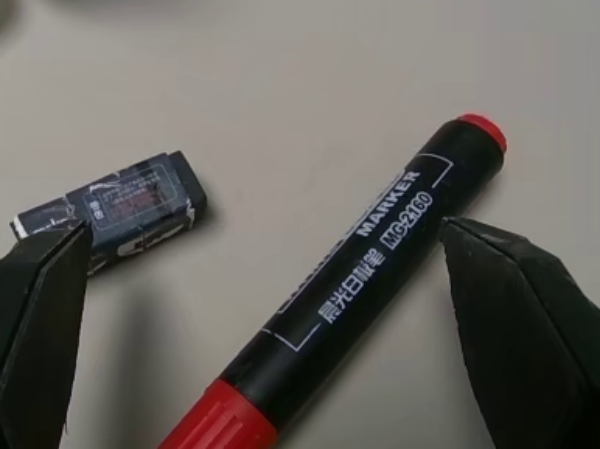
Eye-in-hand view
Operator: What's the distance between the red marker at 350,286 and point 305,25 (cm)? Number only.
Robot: 7.7
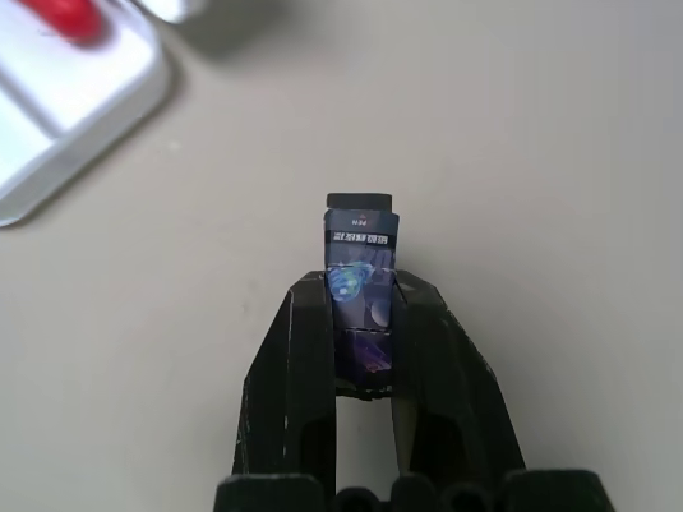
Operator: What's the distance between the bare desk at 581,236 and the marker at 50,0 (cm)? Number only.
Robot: 19.0
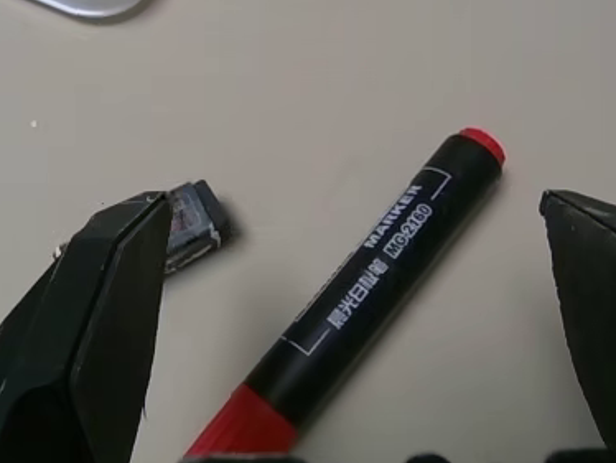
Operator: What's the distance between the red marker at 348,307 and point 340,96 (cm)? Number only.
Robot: 6.5
